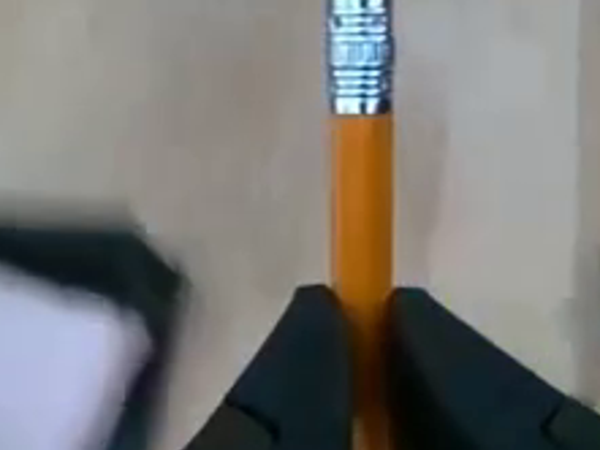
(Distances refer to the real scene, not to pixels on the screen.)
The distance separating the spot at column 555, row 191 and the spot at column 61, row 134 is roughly 0.192 m.
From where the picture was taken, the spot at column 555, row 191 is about 0.300 m away.
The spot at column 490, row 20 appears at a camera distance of 0.329 m.
